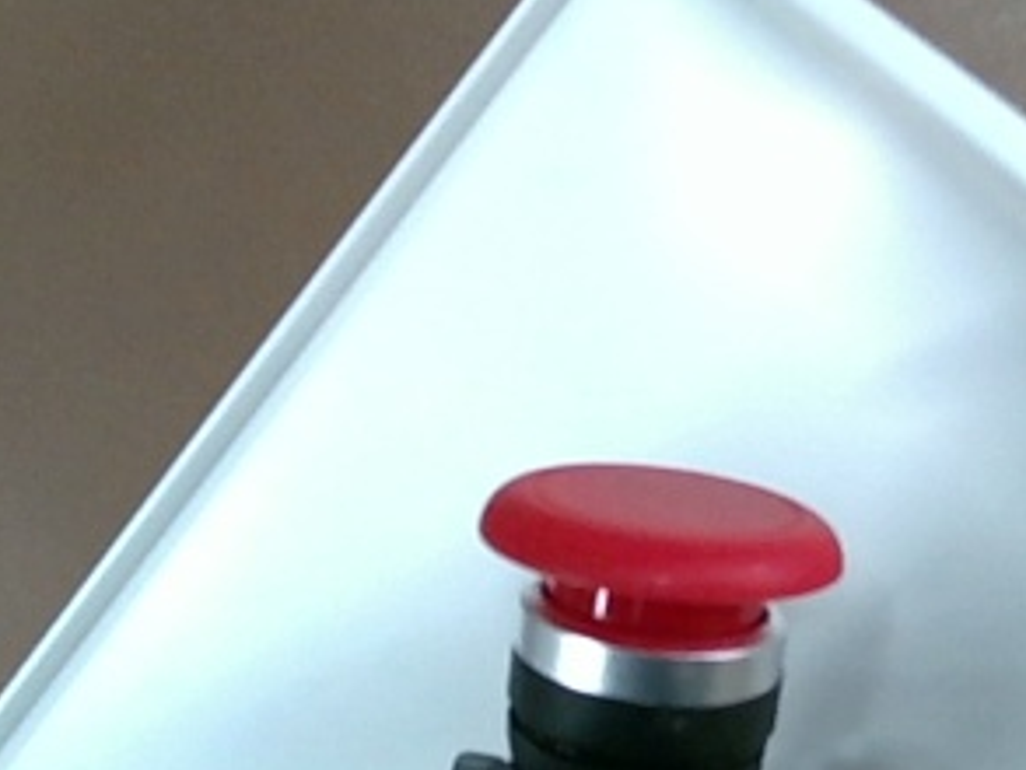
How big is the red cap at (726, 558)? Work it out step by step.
Physical size ≈ 3.7 cm
Endpoints: (513, 558), (842, 558)
Apparent size = 842 − 513 = 329 px
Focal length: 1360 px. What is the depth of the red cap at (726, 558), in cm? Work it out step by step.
Depth = focal length × physical size ÷ apparent size = 1360 × 3.7 ÷ 329 = 15.3 cm
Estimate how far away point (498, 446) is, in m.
0.206
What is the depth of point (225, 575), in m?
0.217
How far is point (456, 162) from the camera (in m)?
0.201
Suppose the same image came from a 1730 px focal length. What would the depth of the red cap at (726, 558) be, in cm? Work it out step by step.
Depth = focal length × physical size ÷ apparent size = 1730 × 3.7 ÷ 329 = 19.5 cm
